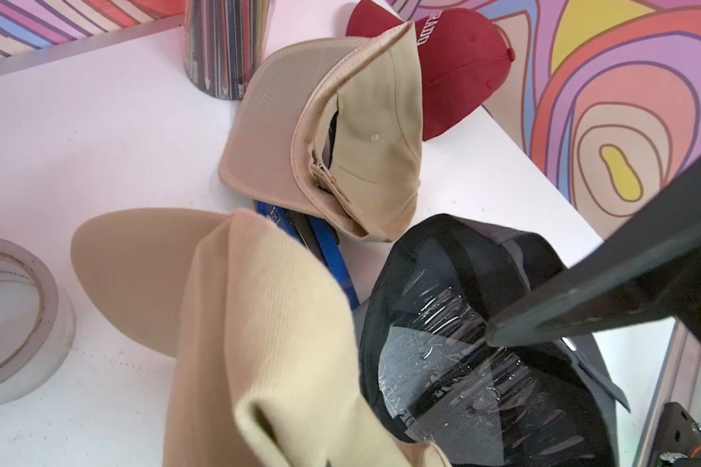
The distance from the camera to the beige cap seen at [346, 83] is 13 inches.
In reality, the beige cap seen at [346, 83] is 8 inches wide.
